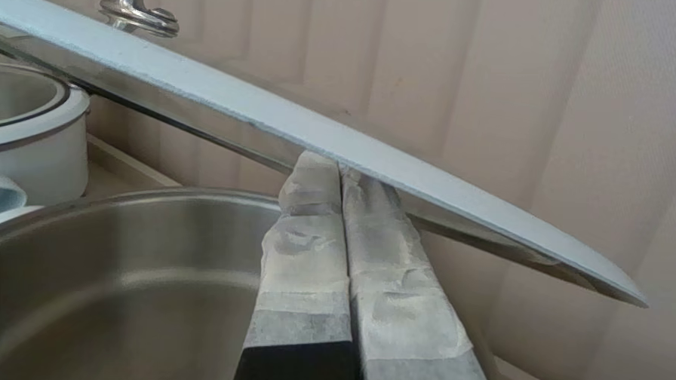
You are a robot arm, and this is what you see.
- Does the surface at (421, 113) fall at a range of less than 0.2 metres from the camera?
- no
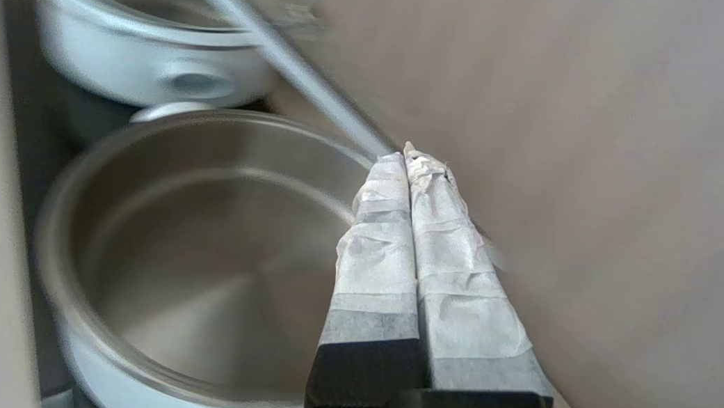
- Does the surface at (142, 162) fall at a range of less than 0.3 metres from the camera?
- no
